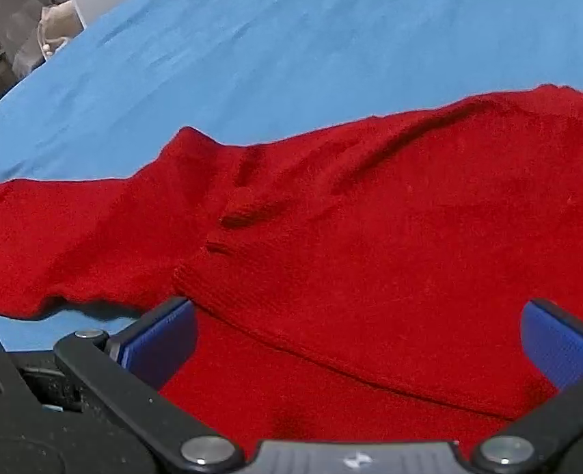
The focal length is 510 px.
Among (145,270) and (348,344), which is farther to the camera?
(145,270)

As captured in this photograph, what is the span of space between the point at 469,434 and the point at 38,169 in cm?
40.7

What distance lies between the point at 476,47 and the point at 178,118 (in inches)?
9.73

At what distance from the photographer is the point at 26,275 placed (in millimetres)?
311

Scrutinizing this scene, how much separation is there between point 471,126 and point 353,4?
0.904ft

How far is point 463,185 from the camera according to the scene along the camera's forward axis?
0.814ft

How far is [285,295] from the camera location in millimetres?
236

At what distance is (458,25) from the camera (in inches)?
15.46

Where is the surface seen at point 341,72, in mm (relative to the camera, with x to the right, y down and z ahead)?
(38, -129, 382)

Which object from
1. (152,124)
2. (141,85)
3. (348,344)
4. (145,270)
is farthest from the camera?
(141,85)

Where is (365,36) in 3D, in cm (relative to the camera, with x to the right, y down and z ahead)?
(6.3, -17.7, 42.1)

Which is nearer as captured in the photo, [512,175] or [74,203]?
[512,175]

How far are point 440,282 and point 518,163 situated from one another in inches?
3.35

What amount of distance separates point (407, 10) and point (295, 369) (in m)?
0.38

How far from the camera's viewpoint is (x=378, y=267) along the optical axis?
0.756 feet

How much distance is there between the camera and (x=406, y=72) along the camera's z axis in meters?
0.35

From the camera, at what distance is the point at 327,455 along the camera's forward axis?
0.196 ft

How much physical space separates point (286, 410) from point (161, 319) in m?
0.10

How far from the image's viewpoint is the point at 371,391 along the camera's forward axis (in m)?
0.19

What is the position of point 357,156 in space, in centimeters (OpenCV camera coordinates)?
(3.7, -4.6, 28.4)

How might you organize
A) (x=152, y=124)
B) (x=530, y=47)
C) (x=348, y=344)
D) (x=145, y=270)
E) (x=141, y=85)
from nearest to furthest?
(x=348, y=344), (x=145, y=270), (x=530, y=47), (x=152, y=124), (x=141, y=85)

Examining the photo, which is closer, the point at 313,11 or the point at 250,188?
the point at 250,188

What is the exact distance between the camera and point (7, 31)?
1.03 m
